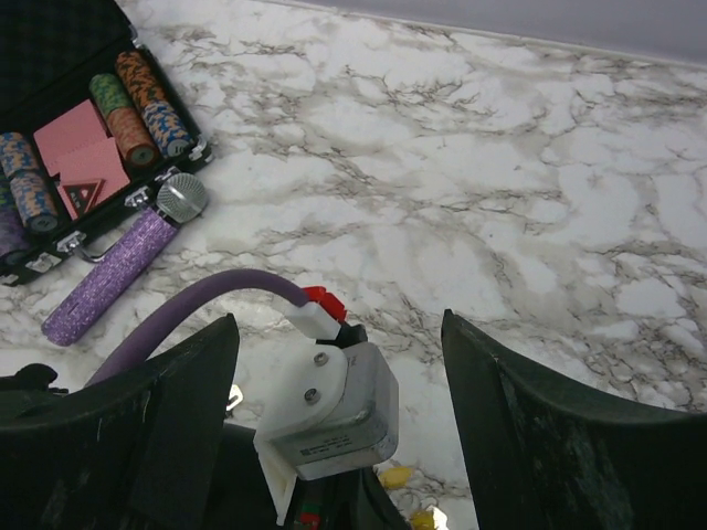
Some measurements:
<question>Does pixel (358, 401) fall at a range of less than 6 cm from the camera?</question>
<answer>no</answer>
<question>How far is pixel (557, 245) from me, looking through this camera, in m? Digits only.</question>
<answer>0.440</answer>
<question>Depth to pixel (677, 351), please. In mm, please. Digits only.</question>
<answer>393</answer>
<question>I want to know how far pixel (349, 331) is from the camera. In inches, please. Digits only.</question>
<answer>7.1</answer>
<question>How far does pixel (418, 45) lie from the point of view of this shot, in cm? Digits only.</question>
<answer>54.4</answer>
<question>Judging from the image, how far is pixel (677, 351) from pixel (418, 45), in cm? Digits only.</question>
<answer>44.4</answer>
